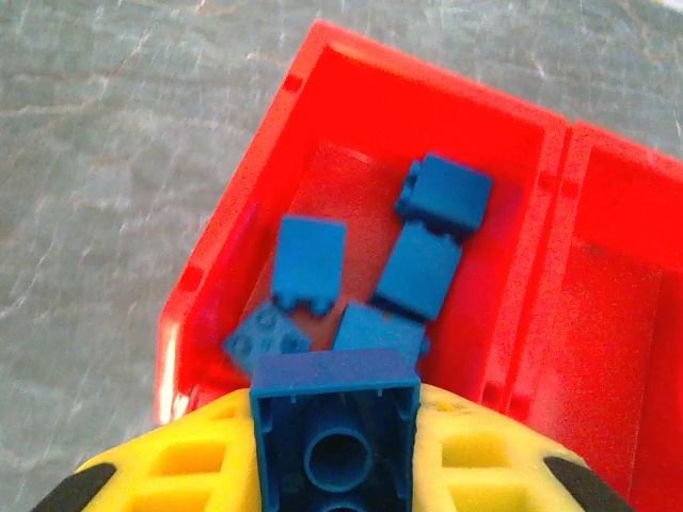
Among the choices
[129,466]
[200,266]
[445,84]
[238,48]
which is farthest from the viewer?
[238,48]

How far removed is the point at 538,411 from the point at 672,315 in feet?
0.307

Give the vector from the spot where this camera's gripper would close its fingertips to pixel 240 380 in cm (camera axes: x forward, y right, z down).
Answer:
(10.0, -4.5, 2.2)

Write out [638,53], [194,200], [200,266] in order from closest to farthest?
[200,266] < [194,200] < [638,53]

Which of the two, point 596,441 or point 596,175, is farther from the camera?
point 596,441

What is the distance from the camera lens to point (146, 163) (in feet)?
0.790

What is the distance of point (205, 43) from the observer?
0.875 feet

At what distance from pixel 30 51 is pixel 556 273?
0.316 metres

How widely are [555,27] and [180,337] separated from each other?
0.322 meters

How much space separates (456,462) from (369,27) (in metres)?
0.286

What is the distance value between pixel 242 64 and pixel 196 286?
0.581 feet

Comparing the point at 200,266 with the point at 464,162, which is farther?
the point at 464,162

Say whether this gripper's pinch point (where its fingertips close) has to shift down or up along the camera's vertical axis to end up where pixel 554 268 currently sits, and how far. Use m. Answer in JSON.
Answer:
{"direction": "up", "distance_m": 0.030}

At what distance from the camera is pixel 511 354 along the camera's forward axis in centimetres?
15.0

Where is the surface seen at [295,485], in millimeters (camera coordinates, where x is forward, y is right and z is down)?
(81, -8, 45)

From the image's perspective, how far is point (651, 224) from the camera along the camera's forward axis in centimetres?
20.9

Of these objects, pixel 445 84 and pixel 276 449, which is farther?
pixel 445 84

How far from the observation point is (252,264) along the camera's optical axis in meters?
0.200

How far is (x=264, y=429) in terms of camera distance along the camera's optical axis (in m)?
0.075

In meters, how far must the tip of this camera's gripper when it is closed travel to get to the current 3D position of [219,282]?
0.087

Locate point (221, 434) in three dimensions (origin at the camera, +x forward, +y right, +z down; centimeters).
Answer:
(7.2, -2.0, 3.1)

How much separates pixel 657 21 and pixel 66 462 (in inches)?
18.28

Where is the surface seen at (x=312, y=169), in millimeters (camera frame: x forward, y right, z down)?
(244, -14, -51)

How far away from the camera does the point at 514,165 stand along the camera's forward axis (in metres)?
0.199

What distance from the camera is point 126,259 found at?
225 mm

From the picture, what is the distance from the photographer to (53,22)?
0.858 ft

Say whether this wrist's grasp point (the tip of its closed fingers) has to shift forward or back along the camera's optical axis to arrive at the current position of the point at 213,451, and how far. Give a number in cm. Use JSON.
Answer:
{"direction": "back", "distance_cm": 2.2}
